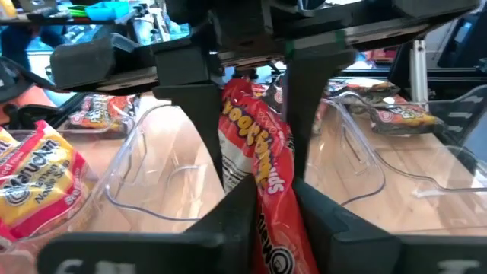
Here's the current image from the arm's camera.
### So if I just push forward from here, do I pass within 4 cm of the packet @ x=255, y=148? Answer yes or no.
yes

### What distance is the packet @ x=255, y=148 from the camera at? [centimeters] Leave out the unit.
10.6

